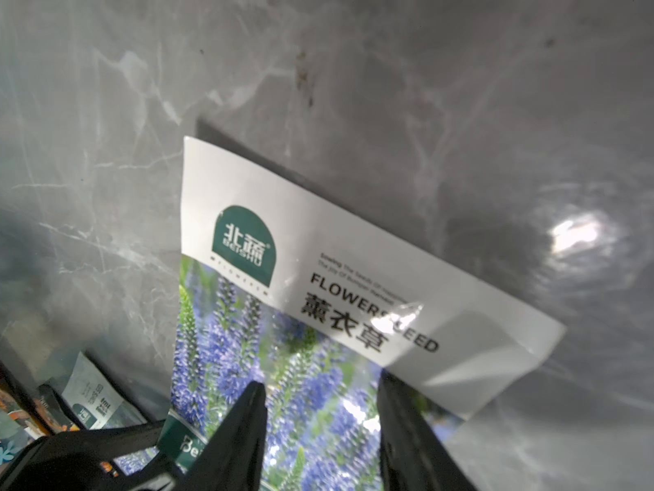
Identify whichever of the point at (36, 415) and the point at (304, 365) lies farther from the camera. The point at (36, 415).
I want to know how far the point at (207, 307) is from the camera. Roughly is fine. 11 centimetres.
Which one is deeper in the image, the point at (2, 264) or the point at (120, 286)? The point at (2, 264).
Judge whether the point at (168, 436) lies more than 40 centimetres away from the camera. No.
